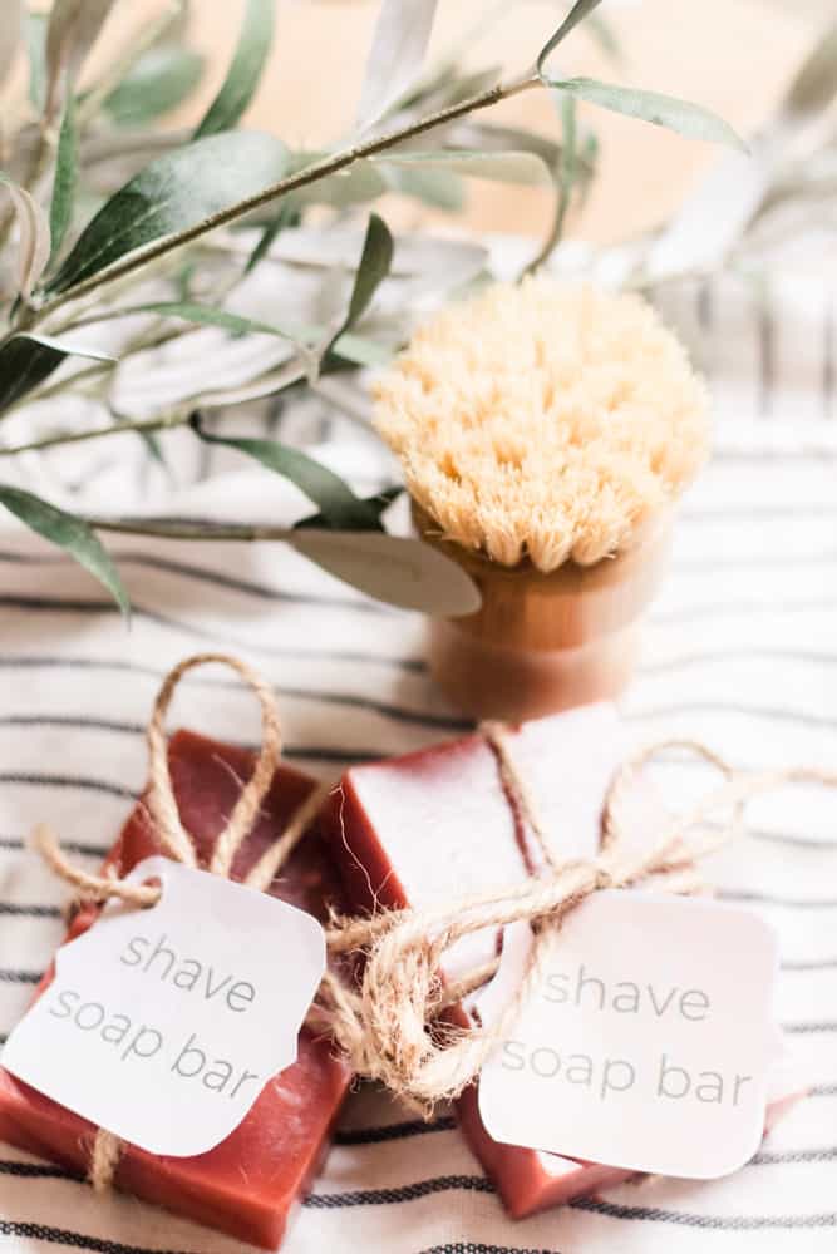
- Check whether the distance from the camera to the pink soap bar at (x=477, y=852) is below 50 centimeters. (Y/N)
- Y.
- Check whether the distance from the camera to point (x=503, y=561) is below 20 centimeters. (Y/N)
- N.
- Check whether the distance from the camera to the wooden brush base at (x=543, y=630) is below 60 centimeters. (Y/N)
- Y.
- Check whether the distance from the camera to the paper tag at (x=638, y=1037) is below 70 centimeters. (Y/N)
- Y.
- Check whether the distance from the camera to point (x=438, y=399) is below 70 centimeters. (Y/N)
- Y.
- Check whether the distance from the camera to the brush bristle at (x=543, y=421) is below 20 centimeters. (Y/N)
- N.
